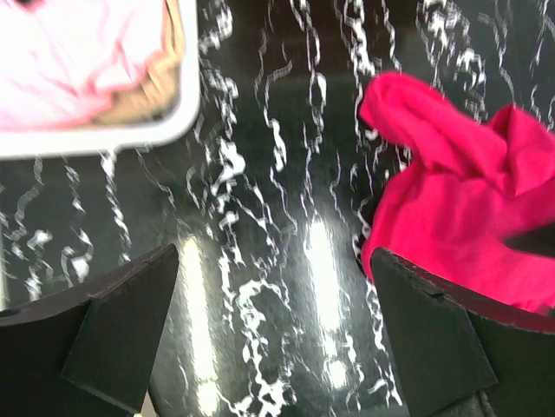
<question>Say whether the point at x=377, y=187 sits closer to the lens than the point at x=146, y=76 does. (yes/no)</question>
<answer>No</answer>
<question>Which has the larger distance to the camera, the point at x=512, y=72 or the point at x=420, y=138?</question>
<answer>The point at x=512, y=72</answer>
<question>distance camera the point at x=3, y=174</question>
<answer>~0.334 metres</answer>
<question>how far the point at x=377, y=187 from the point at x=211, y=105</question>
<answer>~0.203 metres</answer>
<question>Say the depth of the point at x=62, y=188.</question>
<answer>~0.340 metres</answer>
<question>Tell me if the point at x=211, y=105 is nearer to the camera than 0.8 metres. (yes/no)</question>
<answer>Yes</answer>
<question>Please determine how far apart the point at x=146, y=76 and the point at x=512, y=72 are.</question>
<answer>~0.413 metres</answer>
